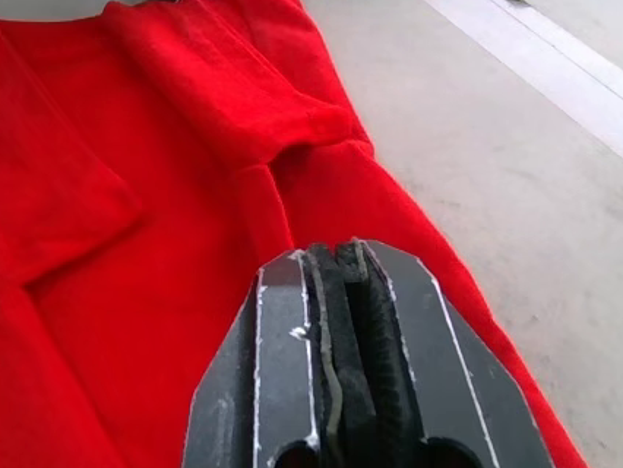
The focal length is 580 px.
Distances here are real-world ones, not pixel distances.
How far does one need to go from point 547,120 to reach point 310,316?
8.24 inches

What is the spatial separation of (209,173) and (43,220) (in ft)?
0.19

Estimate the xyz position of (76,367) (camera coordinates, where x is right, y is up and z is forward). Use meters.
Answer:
(-0.062, -0.035, 0.150)

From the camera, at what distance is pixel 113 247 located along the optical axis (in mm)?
175

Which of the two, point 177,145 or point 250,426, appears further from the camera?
point 177,145

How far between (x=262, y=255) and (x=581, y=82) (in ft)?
0.61

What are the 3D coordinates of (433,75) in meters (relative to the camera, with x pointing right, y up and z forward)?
(0.055, 0.072, 0.258)

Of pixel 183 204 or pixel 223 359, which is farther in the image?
pixel 183 204

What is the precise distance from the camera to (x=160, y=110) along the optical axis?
0.22 m

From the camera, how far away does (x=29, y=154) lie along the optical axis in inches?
7.36

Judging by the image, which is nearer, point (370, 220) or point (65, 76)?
point (370, 220)

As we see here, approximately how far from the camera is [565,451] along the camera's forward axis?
0.15 meters

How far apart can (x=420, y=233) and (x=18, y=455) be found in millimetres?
121

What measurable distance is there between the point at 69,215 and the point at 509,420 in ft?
0.49

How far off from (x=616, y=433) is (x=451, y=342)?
0.403 feet

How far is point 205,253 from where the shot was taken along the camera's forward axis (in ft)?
0.59

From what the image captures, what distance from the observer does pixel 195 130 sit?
0.684ft

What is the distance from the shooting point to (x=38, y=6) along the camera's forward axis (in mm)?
251

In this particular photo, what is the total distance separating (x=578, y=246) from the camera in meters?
0.20

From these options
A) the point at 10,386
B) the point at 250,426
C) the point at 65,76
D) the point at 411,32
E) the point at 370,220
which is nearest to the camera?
the point at 250,426

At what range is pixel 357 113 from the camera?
236 mm

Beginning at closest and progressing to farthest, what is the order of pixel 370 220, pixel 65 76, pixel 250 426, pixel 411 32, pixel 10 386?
pixel 250 426 → pixel 10 386 → pixel 370 220 → pixel 65 76 → pixel 411 32

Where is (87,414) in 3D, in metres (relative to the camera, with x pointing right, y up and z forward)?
(-0.055, -0.045, 0.141)
